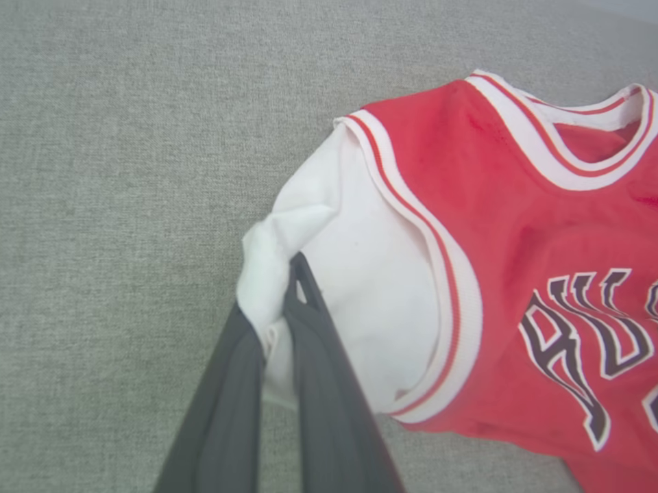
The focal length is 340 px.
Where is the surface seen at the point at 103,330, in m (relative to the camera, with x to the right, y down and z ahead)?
(-0.091, 0.034, 0.127)

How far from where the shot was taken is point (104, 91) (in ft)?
0.51

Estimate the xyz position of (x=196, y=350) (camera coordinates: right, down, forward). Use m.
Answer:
(-0.055, 0.043, 0.135)

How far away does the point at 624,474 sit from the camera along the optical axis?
0.514ft

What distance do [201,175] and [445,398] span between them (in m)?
0.14

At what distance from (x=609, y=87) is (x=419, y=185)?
0.717ft

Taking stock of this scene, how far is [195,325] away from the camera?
0.14 m

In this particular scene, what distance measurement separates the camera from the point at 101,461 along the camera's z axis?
0.12m

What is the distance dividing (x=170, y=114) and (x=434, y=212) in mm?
136

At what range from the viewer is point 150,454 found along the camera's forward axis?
12.2 cm

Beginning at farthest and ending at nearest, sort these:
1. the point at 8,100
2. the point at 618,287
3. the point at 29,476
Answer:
the point at 618,287 → the point at 8,100 → the point at 29,476

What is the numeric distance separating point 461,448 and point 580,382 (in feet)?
0.20

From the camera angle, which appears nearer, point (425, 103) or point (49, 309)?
point (49, 309)

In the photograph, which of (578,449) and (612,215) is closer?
(578,449)

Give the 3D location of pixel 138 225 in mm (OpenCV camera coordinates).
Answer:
(-85, -9, 141)

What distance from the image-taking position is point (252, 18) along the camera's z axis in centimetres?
19.4

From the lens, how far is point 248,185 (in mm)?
159

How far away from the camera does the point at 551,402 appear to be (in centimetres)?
15.3

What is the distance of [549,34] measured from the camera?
0.879ft

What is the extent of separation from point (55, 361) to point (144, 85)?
13.6 centimetres

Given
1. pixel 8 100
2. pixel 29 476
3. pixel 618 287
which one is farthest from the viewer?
pixel 618 287

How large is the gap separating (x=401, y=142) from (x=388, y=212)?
40mm

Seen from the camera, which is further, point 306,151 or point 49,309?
point 306,151
